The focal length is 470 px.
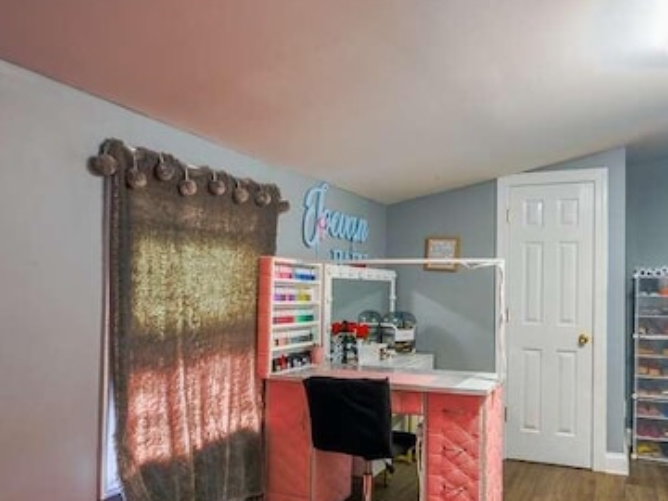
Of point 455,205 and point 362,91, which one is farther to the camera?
point 455,205

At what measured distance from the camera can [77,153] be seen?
2.04 meters

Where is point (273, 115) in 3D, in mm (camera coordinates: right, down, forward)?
(-252, -621, 2369)

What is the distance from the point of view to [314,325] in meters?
3.08

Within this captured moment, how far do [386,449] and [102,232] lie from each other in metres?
1.56

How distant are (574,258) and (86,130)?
10.5 feet

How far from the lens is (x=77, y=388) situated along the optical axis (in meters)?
1.98

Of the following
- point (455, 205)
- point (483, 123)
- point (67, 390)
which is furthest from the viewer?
point (455, 205)

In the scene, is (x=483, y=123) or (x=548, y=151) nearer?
(x=483, y=123)

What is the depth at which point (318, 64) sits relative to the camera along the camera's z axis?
6.32 ft

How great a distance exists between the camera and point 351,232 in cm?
378

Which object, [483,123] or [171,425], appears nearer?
[171,425]

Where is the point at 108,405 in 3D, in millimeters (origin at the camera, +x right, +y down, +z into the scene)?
(-878, 635, 2063)

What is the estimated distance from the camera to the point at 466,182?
3.92m

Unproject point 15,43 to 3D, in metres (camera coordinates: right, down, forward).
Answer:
(-0.95, -0.63, 1.72)

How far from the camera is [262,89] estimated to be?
2.12m

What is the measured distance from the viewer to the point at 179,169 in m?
2.34

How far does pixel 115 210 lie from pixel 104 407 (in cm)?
79

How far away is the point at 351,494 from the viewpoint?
115 inches

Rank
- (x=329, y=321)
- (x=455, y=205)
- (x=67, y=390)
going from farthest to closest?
(x=455, y=205), (x=329, y=321), (x=67, y=390)

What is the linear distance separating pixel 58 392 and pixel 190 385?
1.80ft

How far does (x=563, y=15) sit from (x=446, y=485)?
211 cm

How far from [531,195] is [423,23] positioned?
2435mm
